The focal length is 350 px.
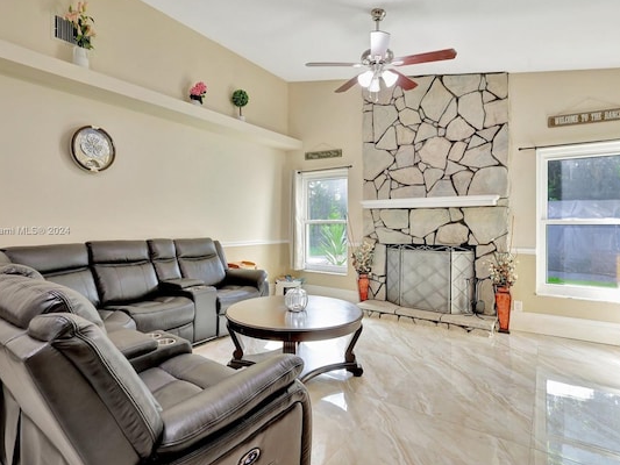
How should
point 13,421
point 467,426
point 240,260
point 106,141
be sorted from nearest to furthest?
point 13,421
point 467,426
point 106,141
point 240,260

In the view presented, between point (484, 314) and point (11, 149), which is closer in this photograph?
point (11, 149)

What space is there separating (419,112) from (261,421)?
4.48 meters

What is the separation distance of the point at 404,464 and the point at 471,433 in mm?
536

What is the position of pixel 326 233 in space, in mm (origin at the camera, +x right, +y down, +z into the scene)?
(251, 7, 5668)

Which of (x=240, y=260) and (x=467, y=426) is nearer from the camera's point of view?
(x=467, y=426)

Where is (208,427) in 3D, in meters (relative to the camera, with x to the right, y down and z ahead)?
(-0.31, 0.58, 1.04)

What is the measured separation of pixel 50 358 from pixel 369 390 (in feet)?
7.37

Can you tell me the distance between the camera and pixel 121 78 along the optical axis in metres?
3.55

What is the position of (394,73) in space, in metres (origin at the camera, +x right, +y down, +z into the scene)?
(0.73, -1.37, 3.08)

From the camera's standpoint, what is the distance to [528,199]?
4.08 m

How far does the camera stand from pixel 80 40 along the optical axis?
10.3 feet

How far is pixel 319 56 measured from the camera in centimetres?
443

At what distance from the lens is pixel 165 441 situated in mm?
953

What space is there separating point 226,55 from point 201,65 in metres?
0.50

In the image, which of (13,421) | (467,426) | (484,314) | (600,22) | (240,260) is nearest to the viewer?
(13,421)

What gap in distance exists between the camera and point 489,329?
3887 millimetres

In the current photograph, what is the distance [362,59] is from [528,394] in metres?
2.97

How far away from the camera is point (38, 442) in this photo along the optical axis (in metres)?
1.21

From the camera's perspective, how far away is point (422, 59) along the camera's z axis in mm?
2875

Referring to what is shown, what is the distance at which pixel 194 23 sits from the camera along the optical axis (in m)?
4.10

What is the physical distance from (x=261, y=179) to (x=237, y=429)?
459cm

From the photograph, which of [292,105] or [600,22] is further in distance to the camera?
[292,105]
